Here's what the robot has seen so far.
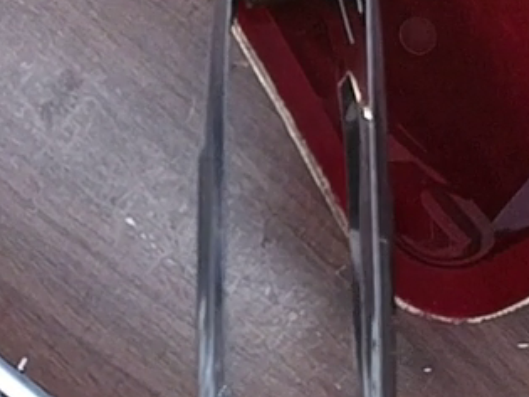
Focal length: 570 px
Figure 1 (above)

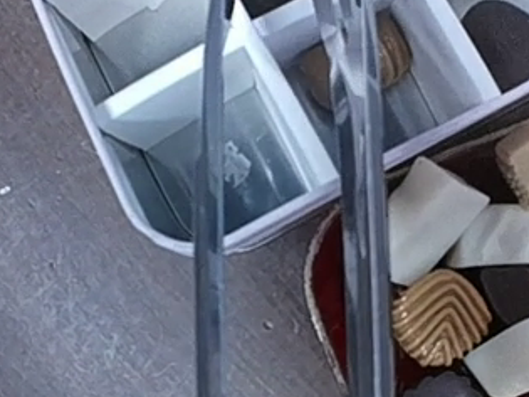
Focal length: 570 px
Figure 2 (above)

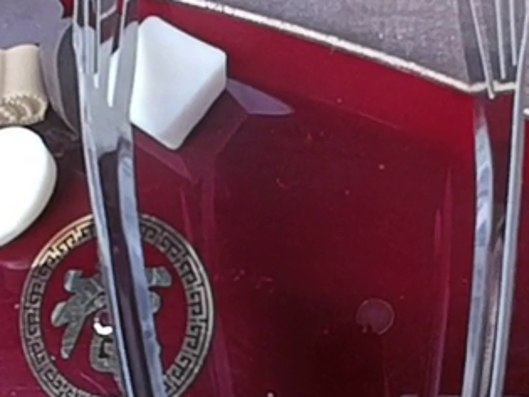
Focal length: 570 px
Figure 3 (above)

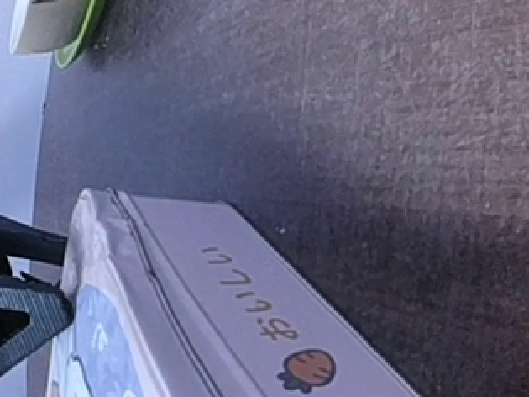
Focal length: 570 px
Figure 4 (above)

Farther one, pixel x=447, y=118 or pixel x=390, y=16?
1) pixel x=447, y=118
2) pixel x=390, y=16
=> 2)
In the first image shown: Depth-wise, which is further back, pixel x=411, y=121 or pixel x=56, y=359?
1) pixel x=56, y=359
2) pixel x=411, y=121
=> 1)
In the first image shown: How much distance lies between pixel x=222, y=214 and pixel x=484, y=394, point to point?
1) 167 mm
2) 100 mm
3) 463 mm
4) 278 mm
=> 2)
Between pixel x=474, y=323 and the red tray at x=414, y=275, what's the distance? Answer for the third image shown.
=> 19 mm
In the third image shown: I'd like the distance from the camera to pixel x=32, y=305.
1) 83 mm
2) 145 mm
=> 2)
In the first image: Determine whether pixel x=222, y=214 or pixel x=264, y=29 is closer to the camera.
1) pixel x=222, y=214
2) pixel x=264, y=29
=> 2)
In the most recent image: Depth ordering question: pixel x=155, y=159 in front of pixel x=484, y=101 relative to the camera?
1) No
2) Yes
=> 1)
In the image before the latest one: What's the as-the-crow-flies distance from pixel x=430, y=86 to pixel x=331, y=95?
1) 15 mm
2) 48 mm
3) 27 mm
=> 3)
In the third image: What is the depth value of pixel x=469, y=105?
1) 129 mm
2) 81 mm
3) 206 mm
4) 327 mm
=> 1)
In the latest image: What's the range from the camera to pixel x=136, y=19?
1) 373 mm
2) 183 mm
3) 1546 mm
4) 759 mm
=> 1)
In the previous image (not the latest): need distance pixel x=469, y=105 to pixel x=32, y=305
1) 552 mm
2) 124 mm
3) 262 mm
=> 2)
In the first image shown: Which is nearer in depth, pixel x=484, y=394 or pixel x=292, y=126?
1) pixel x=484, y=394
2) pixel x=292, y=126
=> 2)
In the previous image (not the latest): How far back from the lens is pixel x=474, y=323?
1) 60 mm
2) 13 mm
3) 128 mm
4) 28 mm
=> 3)
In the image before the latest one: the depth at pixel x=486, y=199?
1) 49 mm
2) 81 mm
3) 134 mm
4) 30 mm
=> 3)
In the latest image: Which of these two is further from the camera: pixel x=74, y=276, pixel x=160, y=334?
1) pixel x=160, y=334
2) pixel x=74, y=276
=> 2)
